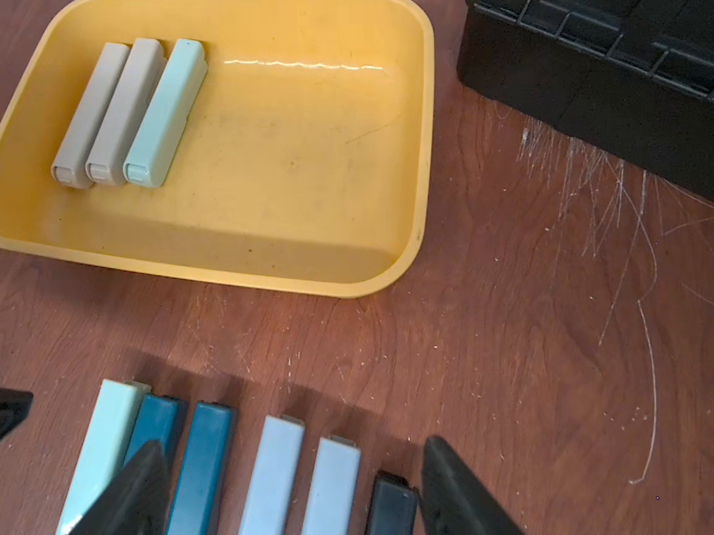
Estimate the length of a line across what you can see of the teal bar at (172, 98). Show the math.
Physical size ~ 14.3 cm
Opposite edges: (139, 184), (195, 41)
Size in pixels = sqrt((195 - 139)**2 + (184 - 41)**2) = 154 px
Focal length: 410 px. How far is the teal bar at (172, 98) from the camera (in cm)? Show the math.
Depth = focal length * physical size / size in pixels = 410 * 14.3 / 154 = 38.1 cm
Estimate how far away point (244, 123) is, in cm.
39.8
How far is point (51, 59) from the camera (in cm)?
38.5
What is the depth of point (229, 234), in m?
0.358
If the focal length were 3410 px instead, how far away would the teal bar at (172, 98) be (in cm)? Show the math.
Depth = focal length * physical size / size in pixels = 3410 * 14.3 / 154 = 316.6 cm
